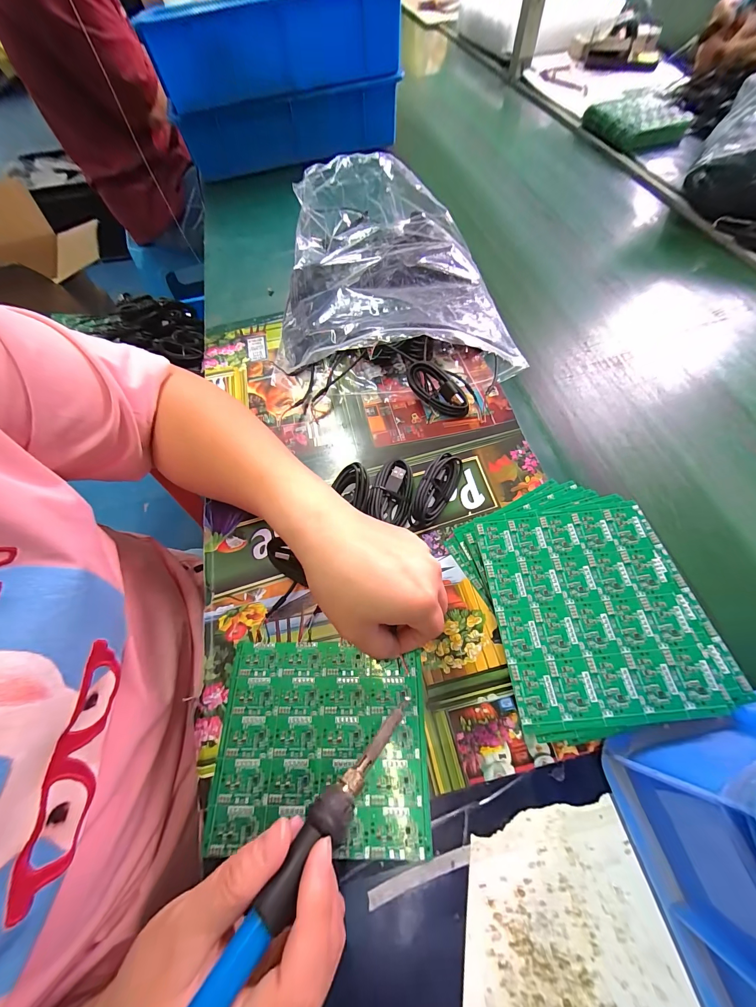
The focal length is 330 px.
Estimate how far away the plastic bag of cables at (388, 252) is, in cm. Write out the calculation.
Endpoints: (278, 363), (527, 363)
Real size ≈ 30.7 cm
Apparent size = 527 - 278 = 249 px
Depth = focal length · real size / apparent size = 330 · 30.7 / 249 = 40.7 cm
